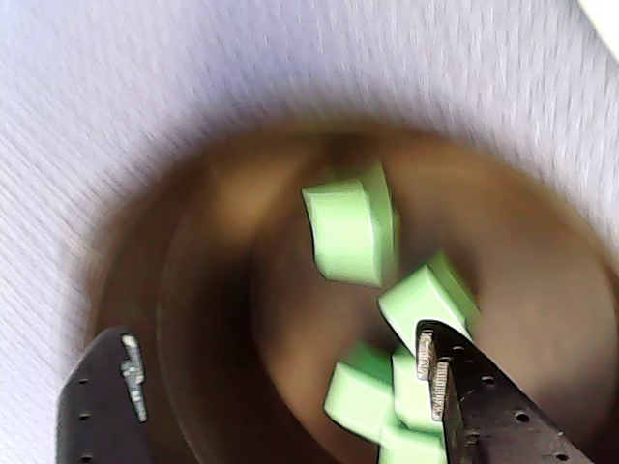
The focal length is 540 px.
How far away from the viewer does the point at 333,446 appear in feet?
0.725

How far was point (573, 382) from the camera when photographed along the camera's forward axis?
0.184 m

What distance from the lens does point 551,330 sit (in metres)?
0.185

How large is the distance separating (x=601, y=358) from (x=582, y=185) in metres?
0.068

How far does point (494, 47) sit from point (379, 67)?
0.142ft

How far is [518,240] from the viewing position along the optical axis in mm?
184

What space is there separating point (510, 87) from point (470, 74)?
0.015 metres

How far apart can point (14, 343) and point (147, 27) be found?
22.3cm

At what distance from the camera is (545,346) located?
0.187 metres

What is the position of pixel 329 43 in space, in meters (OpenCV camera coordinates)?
(-0.007, -0.070, 0.191)

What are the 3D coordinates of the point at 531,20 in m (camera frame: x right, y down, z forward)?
(0.064, -0.072, 0.162)

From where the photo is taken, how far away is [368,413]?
0.194 metres

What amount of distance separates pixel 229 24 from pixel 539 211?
0.143 metres

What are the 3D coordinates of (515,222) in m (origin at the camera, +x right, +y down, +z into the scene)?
(0.060, -0.002, 0.183)

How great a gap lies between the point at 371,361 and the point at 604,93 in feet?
0.439

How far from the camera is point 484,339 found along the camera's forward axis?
0.638 feet

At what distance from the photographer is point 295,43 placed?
19.5 centimetres

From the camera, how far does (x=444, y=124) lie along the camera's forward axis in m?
0.184
